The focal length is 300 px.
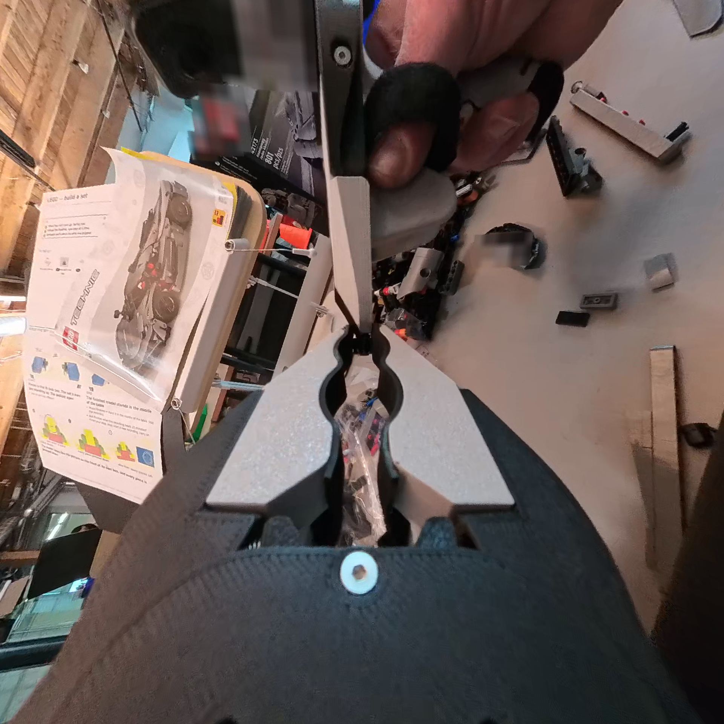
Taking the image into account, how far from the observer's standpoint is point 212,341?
1.160 feet

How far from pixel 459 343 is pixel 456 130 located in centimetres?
15.7

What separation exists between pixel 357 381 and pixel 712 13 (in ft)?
1.05

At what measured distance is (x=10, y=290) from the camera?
3.80 m

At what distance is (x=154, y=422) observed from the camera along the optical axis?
1.254 feet

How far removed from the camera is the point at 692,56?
0.548 feet

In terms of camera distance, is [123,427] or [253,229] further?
[123,427]

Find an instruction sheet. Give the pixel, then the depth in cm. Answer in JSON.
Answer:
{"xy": [106, 313], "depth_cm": 37.0}

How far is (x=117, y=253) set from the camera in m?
0.38

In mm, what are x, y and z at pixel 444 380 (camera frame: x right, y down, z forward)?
(27, 6, 98)

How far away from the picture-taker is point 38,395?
0.46m

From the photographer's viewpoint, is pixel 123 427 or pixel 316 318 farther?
pixel 316 318

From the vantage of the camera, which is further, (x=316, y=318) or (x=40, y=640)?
(x=40, y=640)

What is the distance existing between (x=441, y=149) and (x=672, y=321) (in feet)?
0.44

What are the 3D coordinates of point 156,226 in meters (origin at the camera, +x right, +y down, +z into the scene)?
(-0.247, -0.163, 0.365)

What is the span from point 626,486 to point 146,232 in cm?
49.6

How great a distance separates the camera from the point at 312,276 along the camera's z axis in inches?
25.91

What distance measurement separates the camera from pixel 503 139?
0.470 feet
